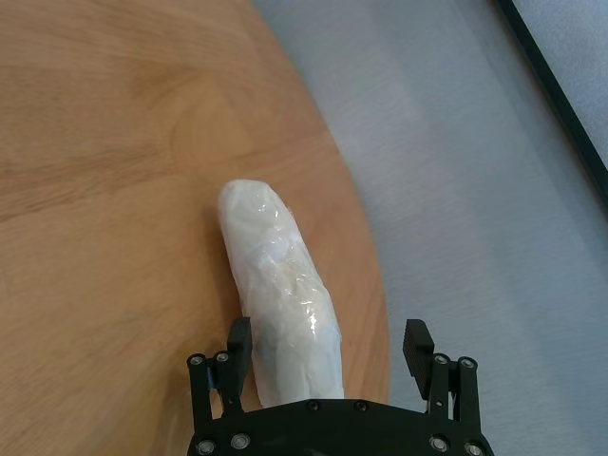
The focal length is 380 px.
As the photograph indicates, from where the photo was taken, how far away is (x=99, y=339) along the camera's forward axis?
0.450ft

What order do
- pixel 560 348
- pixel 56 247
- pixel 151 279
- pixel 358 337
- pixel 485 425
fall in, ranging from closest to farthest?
pixel 56 247 < pixel 151 279 < pixel 358 337 < pixel 560 348 < pixel 485 425

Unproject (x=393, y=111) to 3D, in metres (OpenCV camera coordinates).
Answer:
(0.117, -0.155, 0.489)

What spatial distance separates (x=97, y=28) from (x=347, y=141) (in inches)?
14.00

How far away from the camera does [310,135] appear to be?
44.7cm

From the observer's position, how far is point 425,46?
46.5cm

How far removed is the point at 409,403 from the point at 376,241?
22.7cm

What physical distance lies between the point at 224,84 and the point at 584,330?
46.2cm

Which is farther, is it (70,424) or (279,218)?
(279,218)

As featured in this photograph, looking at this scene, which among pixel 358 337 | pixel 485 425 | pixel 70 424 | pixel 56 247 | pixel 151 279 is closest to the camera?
pixel 70 424

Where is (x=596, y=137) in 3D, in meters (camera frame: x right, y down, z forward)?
(0.302, -0.096, 0.384)

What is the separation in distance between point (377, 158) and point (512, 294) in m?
0.238

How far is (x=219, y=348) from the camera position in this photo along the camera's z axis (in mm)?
184

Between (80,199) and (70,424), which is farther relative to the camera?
(80,199)

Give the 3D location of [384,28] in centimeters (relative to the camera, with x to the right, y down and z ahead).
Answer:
(10.4, -26.2, 48.4)

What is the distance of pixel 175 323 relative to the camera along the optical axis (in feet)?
0.554

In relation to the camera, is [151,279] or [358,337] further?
[358,337]

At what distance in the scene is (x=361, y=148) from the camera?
1.679ft

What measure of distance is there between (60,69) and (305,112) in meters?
0.327

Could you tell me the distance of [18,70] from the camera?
0.516 ft

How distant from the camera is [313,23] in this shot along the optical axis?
0.523 metres

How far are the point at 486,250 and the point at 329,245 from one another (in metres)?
0.226

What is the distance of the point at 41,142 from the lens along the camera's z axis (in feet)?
0.499
